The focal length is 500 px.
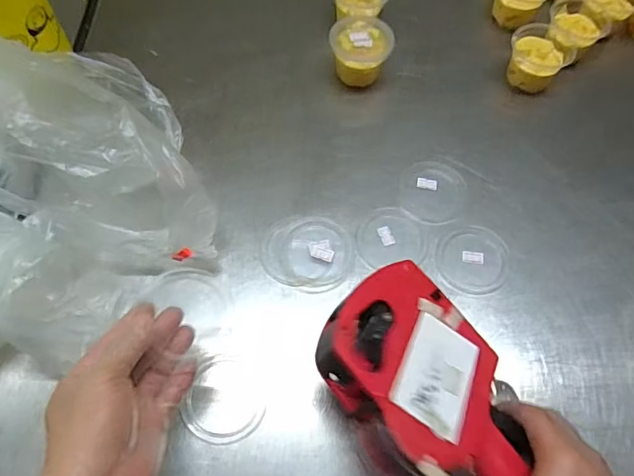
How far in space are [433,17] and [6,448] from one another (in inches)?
30.68

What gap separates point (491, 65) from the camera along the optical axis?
0.656m

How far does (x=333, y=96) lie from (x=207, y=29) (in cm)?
20.1

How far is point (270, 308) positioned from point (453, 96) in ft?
1.191

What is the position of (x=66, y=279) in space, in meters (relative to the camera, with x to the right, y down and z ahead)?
(-0.238, 0.039, 0.476)

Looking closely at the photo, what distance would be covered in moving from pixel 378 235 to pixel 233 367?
19.4 cm

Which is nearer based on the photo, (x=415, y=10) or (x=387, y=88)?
(x=387, y=88)

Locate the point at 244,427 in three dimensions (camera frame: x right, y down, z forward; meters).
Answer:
(-0.062, 0.161, 0.424)

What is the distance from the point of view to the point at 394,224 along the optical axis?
521mm

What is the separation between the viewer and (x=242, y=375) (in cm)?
44.7

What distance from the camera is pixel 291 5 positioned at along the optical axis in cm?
71.6

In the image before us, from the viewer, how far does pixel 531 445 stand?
1.175 ft

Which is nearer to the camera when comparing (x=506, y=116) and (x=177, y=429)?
(x=177, y=429)

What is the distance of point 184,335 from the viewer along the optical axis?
39.8cm

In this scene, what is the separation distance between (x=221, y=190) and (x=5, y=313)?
22.8 cm

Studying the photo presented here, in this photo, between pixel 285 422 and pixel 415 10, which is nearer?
pixel 285 422

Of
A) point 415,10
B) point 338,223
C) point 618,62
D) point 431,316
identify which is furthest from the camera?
point 415,10

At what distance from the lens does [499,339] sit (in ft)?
1.519

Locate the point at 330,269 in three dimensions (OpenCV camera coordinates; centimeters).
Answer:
(1.3, 3.0, 49.0)

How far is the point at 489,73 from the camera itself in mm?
655

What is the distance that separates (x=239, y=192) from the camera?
53.8cm

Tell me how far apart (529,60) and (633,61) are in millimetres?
191

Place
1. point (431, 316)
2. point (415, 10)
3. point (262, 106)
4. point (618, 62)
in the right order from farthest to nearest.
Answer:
point (415, 10) → point (618, 62) → point (262, 106) → point (431, 316)
